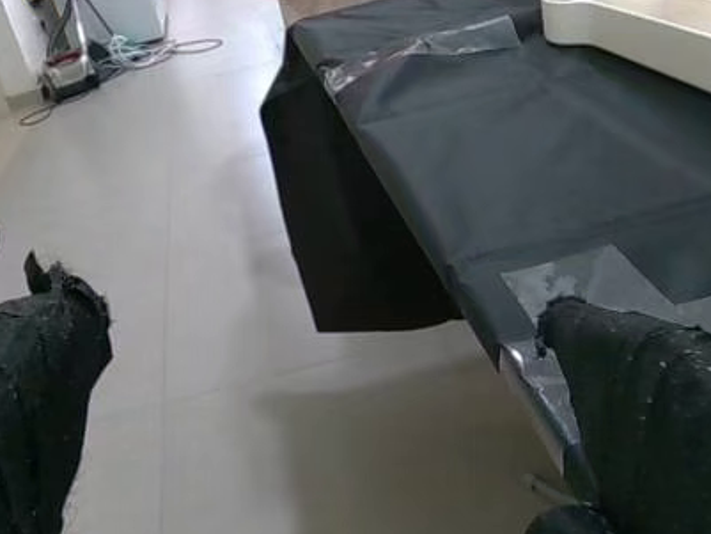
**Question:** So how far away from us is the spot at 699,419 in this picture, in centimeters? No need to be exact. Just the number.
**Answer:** 8

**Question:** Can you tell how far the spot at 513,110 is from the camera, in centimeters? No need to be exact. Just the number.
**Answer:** 53

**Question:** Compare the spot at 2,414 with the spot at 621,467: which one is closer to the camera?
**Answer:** spot at 2,414

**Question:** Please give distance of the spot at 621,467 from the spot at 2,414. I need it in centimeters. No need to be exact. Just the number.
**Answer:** 7

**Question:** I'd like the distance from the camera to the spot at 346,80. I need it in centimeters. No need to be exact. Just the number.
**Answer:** 65

